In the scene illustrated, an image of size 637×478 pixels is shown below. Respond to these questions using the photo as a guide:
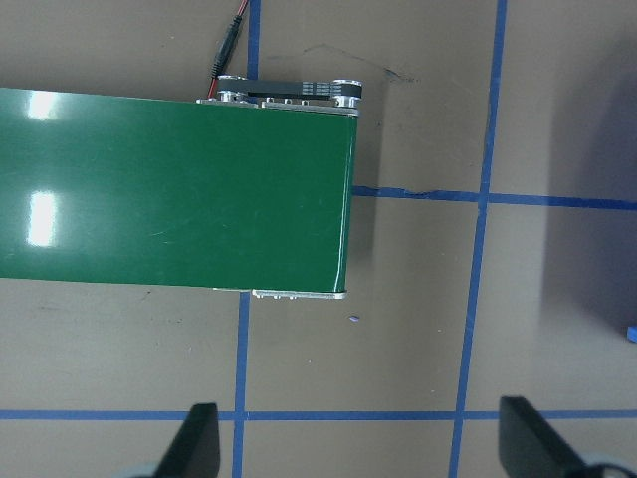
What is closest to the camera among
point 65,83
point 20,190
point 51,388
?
point 20,190

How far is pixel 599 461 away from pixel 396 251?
358mm

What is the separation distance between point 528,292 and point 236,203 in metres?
0.326

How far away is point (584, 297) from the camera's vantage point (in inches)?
19.80

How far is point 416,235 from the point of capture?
0.472 meters

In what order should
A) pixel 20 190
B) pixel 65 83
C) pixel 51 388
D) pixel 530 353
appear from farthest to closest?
pixel 530 353 → pixel 51 388 → pixel 65 83 → pixel 20 190

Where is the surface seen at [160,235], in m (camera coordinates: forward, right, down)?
(0.375, -0.132, -0.002)

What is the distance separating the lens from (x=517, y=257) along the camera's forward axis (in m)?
0.488

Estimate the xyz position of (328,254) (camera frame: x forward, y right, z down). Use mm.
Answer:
(391, 5, 14)

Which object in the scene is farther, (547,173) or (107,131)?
(547,173)

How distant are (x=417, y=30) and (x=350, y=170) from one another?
0.554 ft

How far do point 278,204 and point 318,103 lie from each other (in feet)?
0.295

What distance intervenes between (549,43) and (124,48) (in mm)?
409

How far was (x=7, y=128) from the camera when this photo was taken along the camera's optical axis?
35.4cm

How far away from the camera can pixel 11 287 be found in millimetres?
437

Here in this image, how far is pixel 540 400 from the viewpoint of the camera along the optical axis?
20.32 inches

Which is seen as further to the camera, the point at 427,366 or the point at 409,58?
the point at 427,366

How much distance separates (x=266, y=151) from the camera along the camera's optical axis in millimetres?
374

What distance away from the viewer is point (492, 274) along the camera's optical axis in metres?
0.487

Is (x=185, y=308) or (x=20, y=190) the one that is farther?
(x=185, y=308)

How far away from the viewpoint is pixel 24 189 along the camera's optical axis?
1.183ft

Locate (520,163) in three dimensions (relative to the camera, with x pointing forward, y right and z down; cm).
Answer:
(47.3, 20.3, -7.7)

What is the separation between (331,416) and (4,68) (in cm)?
46.0
